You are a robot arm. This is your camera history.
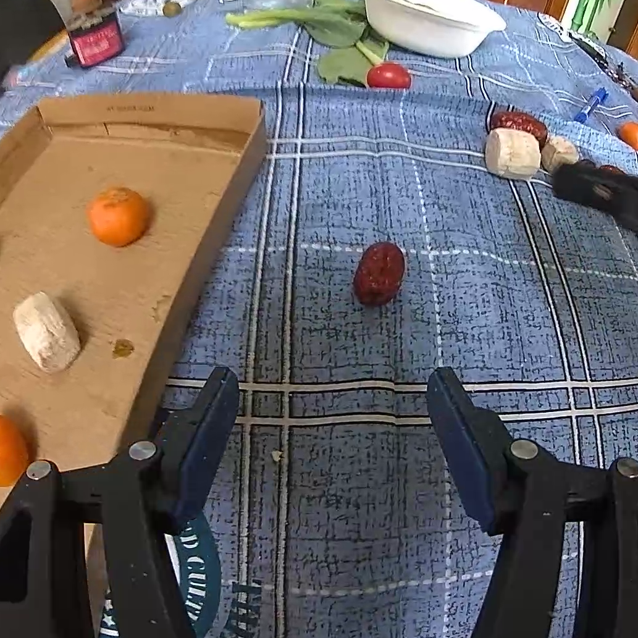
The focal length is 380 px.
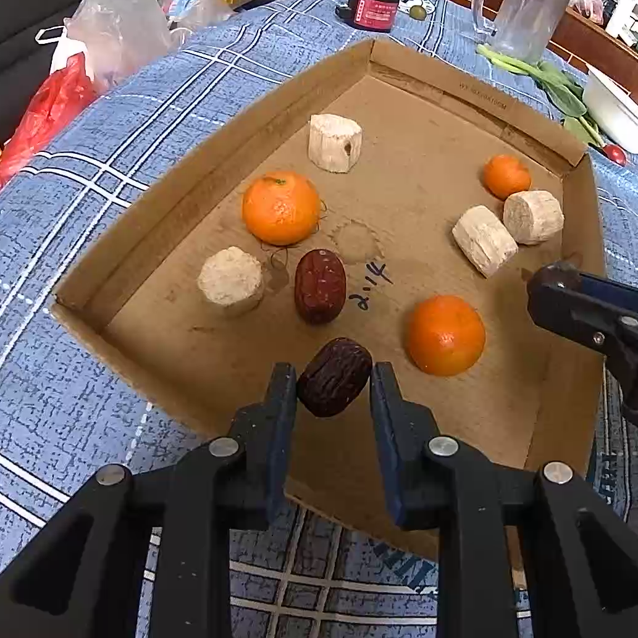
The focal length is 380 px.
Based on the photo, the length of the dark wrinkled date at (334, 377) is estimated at 1.1 inches.
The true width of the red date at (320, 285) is 0.8 inches.
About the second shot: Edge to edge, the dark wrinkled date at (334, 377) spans 0.8 inches.
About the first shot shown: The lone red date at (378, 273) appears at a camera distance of 6.7 inches.
